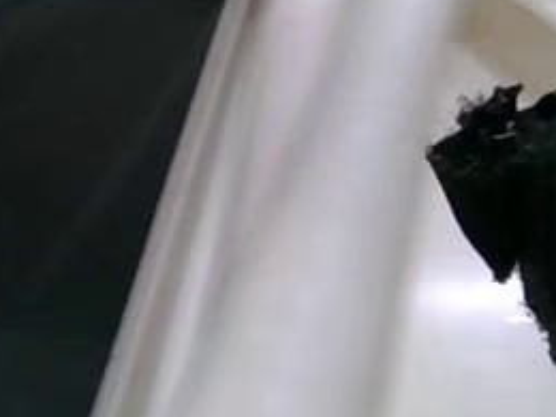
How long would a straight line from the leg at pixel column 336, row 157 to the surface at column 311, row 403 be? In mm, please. 71 mm.
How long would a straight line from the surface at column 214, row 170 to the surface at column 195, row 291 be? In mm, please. 39 mm.
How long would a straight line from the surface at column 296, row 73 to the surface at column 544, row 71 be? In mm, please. 80 mm.
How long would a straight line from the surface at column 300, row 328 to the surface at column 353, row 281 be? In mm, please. 19 mm.
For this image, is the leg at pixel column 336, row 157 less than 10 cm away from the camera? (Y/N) N.
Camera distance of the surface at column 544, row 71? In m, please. 0.277 m.
